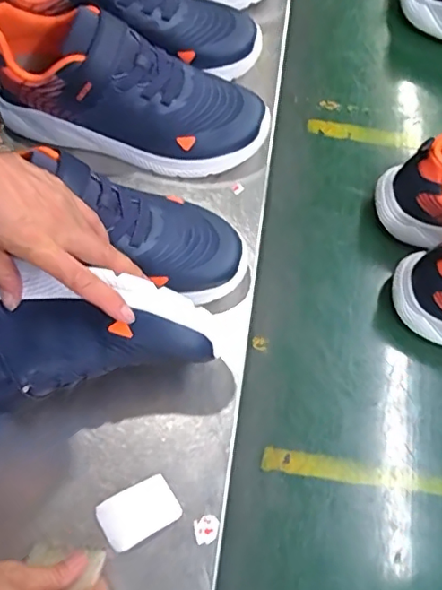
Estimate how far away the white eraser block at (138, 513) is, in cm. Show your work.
Endpoints: (103, 534), (174, 493)
Physical size ≈ 6.1 cm
Size in the image = sqrt((174 - 103)^2 + (534 - 493)^2) = 82 px
Focal length ≈ 540 px
Depth = focal length * physical size / size in the image = 540 * 6.1 / 82 = 40.2 cm
